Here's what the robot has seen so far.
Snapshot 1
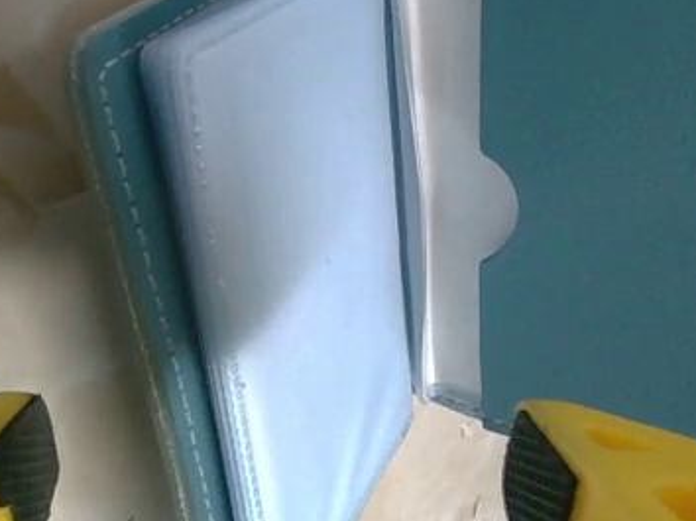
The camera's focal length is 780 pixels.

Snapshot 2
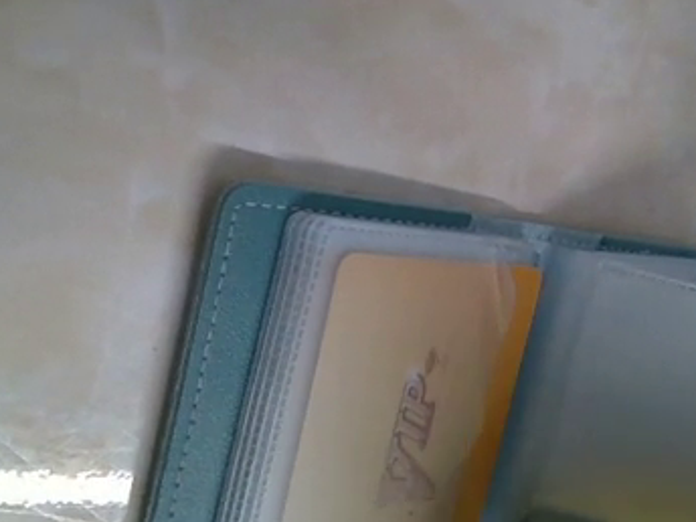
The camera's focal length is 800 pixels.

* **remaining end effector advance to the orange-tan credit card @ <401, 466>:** 2.0 inches.
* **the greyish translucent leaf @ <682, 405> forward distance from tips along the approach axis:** 2.6 inches.
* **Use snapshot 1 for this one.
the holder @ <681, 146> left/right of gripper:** Right.
